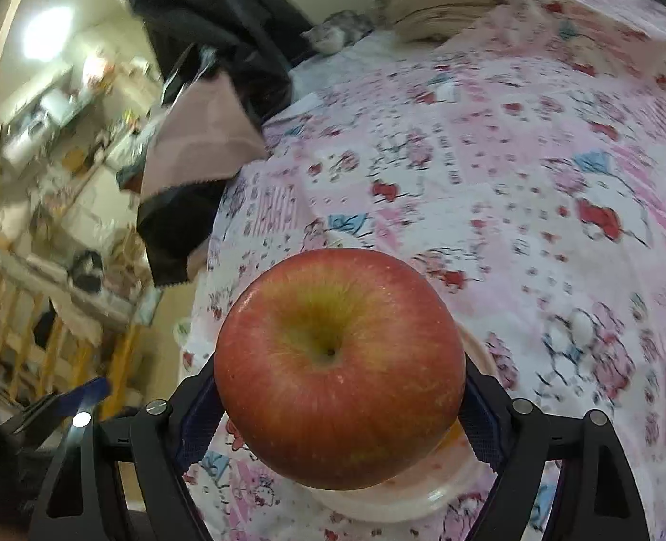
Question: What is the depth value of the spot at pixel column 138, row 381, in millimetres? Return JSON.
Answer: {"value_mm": 1310}

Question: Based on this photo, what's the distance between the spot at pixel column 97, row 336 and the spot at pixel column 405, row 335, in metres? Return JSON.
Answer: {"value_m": 1.633}

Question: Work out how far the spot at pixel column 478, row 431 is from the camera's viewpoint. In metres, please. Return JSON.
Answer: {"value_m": 0.073}

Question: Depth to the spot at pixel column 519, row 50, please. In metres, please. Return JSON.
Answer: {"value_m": 0.374}

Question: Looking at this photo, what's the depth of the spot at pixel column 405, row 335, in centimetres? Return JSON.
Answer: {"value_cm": 7.5}

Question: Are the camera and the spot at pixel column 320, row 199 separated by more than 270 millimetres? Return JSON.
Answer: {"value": true}

